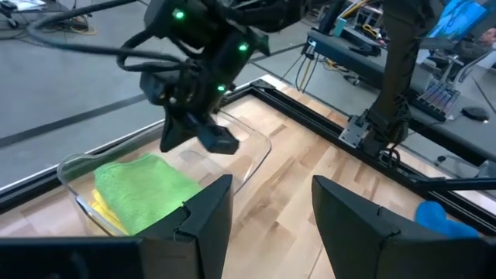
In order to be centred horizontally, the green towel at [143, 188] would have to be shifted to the right.
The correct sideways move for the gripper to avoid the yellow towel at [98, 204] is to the right.
